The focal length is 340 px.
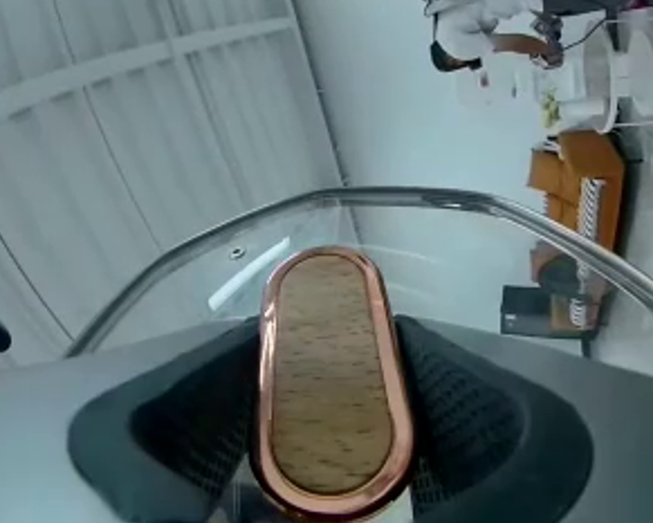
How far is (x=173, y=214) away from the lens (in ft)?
6.979

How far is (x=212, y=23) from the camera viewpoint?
2049 mm

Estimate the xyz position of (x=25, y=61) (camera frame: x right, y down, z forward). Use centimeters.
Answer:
(-151.7, -85.7, 114.5)

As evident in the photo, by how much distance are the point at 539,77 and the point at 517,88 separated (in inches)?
7.58

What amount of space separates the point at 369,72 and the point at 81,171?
2.466m

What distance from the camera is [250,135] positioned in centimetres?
261.1

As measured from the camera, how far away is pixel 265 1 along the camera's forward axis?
8.028 ft

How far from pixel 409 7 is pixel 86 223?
9.279 feet

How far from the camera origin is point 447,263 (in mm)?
3777

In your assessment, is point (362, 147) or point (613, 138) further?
point (362, 147)

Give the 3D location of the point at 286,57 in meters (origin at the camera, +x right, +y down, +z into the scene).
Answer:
(-0.405, -1.919, 2.809)

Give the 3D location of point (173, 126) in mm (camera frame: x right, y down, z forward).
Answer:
(-1023, -838, 1996)

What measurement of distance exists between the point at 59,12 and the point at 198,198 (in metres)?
1.457

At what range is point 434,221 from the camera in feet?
11.492

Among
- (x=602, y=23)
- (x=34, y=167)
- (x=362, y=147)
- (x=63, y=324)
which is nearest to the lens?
(x=602, y=23)

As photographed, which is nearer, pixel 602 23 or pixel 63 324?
pixel 602 23

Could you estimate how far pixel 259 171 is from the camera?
2.779m

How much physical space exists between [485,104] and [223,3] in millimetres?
2301

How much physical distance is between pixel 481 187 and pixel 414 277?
4.917 feet

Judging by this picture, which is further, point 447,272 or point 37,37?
point 447,272

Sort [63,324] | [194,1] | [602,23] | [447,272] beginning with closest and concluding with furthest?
[602,23] < [63,324] < [194,1] < [447,272]

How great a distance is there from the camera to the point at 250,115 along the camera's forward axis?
2572 mm

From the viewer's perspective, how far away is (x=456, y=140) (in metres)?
2.798
